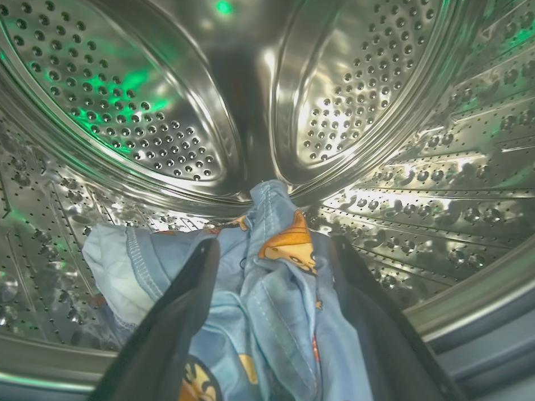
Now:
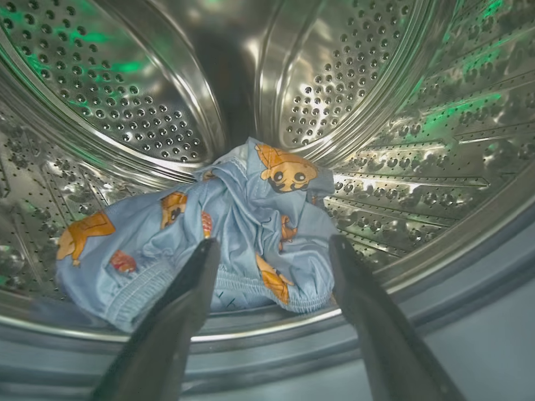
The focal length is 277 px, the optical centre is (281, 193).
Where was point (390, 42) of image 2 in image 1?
[414, 48]
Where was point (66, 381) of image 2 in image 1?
out of view
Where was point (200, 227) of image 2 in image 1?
hidden
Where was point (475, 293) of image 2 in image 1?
out of view
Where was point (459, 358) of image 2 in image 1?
out of view
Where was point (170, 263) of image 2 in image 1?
hidden
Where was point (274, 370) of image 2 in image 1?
out of view
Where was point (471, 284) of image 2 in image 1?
out of view
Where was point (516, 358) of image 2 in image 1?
out of view
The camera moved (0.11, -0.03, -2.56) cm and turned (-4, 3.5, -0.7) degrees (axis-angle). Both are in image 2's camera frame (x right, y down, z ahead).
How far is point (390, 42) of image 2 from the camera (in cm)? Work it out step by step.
Match in image 1: (414, 48)
Lens distortion: small
Without the rotation = (414, 48) rotated by (4, -3.5, 0.7) degrees = (400, 28)
Parallax in y = 28 - 42 = -14 px
Pixels from centre = 28 - 193 = -165 px
Depth = (focal length * move down - pixels from centre * move ahead) / parallax = (277 * (-0.03) - (-165) * (-2.56)) / (-14) = (-8.31 - 422.4) / (-14) = -430.71 / (-14) = 30.8 cm
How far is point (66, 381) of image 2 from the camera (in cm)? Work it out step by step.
Match in image 1: out of view, so can't triangulate
Depth ≈ 12.3 cm
